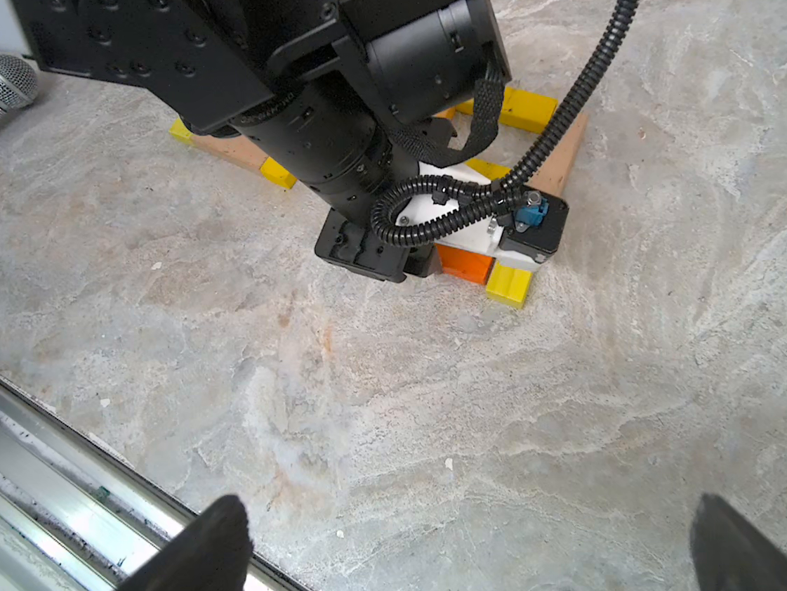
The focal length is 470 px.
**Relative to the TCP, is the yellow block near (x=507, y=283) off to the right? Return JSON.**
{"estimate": true}

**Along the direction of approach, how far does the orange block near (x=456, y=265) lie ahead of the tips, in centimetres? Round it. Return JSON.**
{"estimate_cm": 26}

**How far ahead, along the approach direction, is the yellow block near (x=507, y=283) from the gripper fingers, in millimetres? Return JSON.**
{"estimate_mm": 244}

